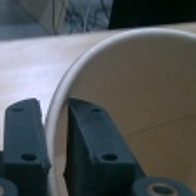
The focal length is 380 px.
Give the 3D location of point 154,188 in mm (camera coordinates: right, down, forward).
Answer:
(10, 17, 75)

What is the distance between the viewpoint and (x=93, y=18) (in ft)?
7.18

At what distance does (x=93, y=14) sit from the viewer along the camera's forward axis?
2219mm

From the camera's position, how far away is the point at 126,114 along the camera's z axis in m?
0.18

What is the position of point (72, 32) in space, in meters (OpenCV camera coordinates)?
(-0.136, -0.334, 1.972)

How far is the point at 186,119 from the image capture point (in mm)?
183

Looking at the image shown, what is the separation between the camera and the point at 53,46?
21.71 inches

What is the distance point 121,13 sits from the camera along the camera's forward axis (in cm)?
171.2

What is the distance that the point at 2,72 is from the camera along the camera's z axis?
46.2 cm

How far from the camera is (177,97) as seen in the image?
0.588 feet

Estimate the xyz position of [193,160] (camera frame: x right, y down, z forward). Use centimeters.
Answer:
(4.2, 2.8, 18.5)

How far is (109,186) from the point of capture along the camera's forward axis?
3.10 inches
